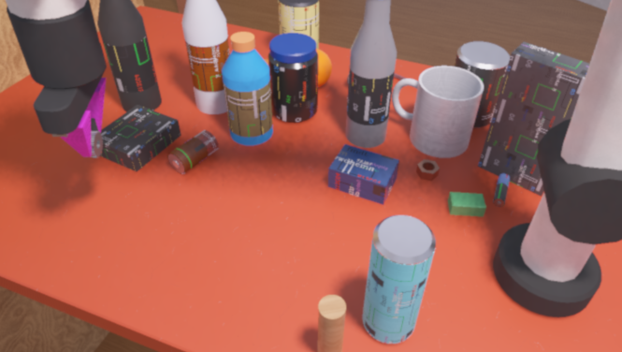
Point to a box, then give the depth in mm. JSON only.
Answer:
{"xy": [530, 111], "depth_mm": 582}

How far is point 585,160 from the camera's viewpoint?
405 mm

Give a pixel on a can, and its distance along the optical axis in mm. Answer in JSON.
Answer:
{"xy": [397, 277], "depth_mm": 415}

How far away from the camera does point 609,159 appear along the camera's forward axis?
39.2 cm

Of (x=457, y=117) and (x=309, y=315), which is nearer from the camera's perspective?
(x=309, y=315)

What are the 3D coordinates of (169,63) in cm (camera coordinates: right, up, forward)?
(-24.7, 19.8, 87.6)

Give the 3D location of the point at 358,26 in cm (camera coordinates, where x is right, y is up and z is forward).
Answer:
(24.2, 75.7, 249.2)

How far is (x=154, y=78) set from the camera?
75.2 centimetres

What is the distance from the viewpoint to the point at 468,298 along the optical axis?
0.528 metres

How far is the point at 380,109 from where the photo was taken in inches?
26.19

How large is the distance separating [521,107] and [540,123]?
0.029 metres

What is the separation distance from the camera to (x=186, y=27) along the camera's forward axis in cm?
67.7

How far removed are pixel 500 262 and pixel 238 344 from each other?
0.929 ft

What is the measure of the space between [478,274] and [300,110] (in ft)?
1.112

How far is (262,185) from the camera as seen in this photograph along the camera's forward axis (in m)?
0.652

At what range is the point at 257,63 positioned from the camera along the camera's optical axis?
0.642 meters

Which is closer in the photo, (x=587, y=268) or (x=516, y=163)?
(x=587, y=268)

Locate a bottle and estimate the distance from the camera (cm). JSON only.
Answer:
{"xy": [247, 92], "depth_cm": 65.0}

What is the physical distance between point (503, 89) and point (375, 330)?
0.323m

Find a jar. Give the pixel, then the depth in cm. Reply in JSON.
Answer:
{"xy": [294, 77], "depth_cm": 68.9}
